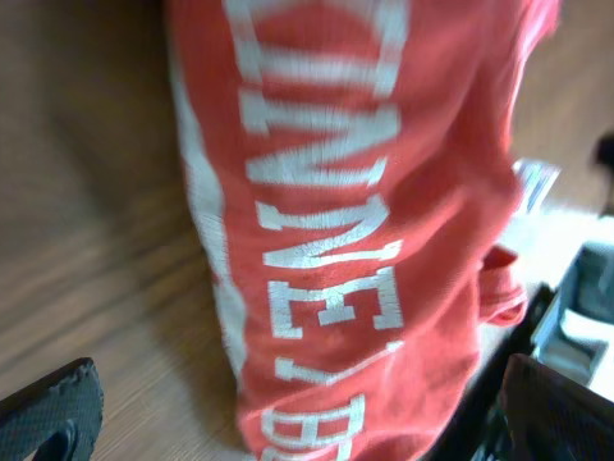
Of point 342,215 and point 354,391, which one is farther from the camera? point 354,391
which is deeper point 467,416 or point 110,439 point 467,416
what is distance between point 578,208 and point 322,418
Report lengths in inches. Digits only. 21.2
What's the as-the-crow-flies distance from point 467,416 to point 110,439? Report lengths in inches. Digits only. 14.2
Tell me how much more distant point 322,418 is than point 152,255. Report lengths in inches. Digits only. 0.8
